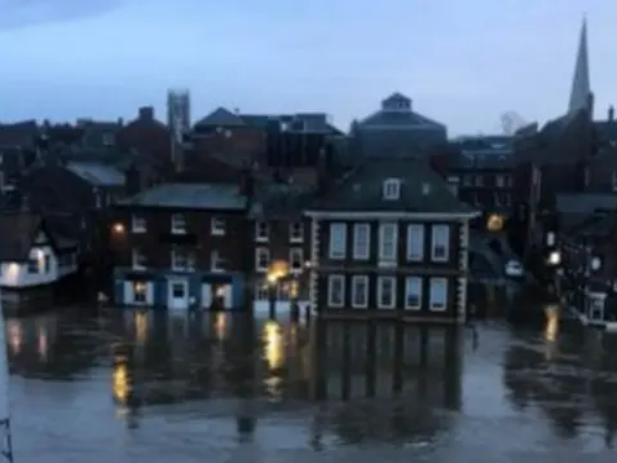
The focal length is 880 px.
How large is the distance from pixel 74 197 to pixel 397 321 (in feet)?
83.2

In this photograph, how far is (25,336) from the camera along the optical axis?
40.6 m

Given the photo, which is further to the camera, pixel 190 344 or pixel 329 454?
pixel 190 344

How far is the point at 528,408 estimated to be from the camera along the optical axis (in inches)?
1175

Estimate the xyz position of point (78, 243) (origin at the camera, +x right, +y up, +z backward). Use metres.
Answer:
(-15.10, -0.81, -57.60)

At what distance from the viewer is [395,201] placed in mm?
45684

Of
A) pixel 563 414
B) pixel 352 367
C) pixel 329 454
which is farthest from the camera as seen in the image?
pixel 352 367

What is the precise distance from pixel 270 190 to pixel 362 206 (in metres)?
7.35

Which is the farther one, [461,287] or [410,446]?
[461,287]

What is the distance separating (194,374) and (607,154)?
39800mm

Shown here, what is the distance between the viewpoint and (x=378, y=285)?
150 feet

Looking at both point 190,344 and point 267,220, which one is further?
point 267,220

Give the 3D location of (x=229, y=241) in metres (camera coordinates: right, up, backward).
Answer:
(-4.48, -0.55, -49.88)

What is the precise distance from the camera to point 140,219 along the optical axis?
5041cm

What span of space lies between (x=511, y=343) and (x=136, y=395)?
18.6 metres

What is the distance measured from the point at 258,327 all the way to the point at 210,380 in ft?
36.4

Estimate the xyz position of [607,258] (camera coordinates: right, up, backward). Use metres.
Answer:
(15.38, -1.36, -45.18)

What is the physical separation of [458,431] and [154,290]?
86.7 feet

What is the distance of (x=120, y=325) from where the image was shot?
43819 mm

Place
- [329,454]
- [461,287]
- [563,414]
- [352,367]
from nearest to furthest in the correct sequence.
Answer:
[329,454] < [563,414] < [352,367] < [461,287]

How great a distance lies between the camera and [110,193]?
6285cm

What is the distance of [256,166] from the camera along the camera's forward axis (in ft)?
235

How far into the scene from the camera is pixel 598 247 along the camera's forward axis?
45270mm
